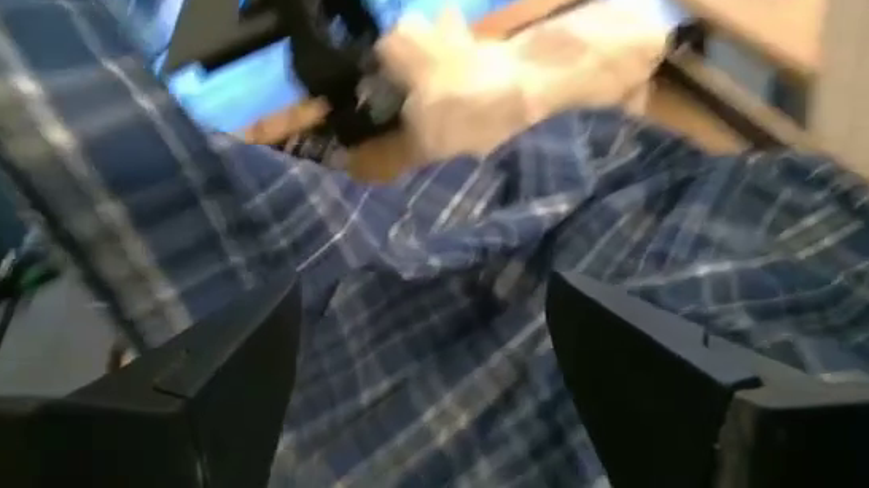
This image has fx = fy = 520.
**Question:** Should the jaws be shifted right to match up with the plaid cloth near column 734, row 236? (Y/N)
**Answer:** Y

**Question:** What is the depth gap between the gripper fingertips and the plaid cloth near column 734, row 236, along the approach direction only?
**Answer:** around 238 mm

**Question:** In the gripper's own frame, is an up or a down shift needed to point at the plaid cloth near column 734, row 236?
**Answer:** down

